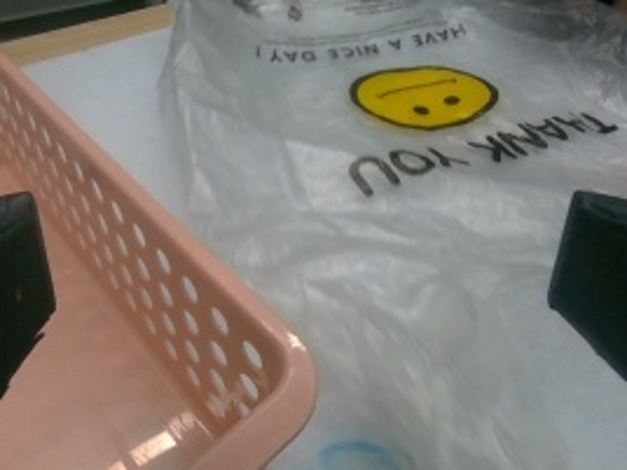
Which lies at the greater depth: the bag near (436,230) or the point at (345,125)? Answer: point at (345,125)
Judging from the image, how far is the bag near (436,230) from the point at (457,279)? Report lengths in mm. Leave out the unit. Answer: 36
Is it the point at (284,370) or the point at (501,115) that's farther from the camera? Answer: point at (501,115)
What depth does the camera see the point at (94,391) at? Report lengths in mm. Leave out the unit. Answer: 193
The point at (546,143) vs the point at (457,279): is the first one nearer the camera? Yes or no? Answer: no
